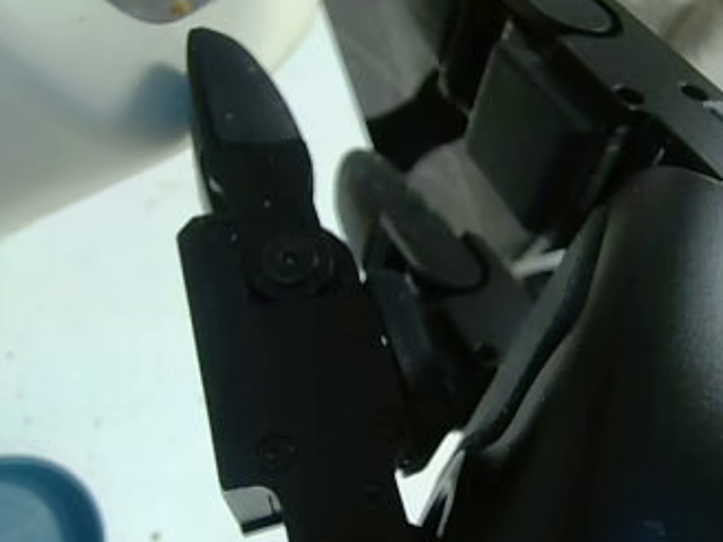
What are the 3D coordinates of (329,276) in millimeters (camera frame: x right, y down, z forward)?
(-4, 1, 83)

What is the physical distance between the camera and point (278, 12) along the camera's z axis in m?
0.151

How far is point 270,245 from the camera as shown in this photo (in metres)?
0.084

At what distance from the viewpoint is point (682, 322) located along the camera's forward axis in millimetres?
59

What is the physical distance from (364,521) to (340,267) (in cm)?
3.1

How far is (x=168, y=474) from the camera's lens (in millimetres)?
302

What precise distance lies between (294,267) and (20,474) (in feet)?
0.665

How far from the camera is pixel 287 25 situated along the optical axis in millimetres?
153

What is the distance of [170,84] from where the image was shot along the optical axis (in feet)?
0.375

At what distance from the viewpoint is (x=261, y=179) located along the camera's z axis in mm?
91

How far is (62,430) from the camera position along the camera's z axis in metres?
0.265

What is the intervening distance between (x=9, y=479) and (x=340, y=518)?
20.9 centimetres

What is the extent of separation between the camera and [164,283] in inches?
13.04

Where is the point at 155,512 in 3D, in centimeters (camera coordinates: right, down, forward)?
(-8.8, 10.4, 29.0)

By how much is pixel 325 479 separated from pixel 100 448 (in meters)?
0.234

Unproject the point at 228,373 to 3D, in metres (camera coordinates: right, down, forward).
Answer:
(-0.015, 0.012, 0.077)
